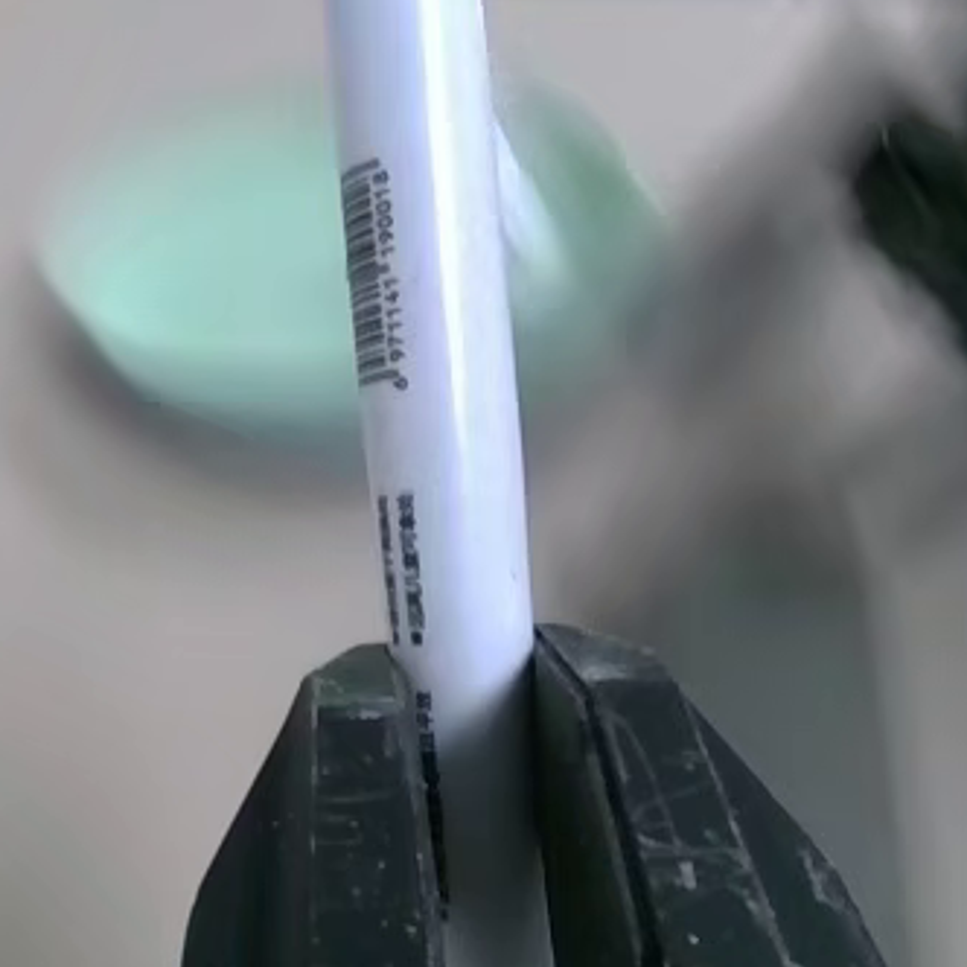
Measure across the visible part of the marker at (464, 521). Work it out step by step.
Physical span ≈ 1.2 cm
Opposite edges: (376, 529), (521, 516)
Span in the image = √((521 − 376)² + (529 − 516)²) = 146 px
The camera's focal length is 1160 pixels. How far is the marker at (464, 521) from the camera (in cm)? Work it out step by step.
Distance = focal length × physical span ÷ span in the image = 1160 × 1.2 ÷ 146 = 9.5 cm
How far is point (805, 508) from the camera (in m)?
0.30
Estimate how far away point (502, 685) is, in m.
0.09
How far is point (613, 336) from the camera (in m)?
0.34
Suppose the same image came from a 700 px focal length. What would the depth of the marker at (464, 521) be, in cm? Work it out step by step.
Distance = focal length × physical span ÷ span in the image = 700 × 1.2 ÷ 146 = 5.8 cm
